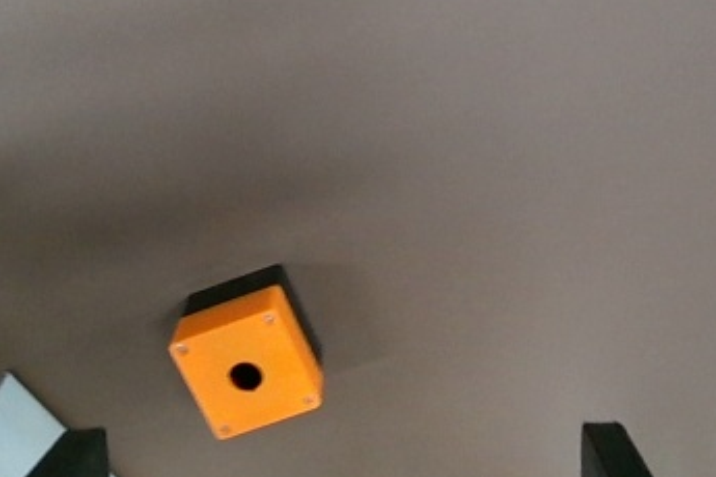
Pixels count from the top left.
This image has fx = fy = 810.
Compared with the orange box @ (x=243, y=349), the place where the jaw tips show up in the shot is lower.
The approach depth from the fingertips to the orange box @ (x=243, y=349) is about 328mm.
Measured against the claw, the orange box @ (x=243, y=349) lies left.
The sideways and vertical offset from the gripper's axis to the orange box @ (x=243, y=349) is 83mm left and 106mm down.
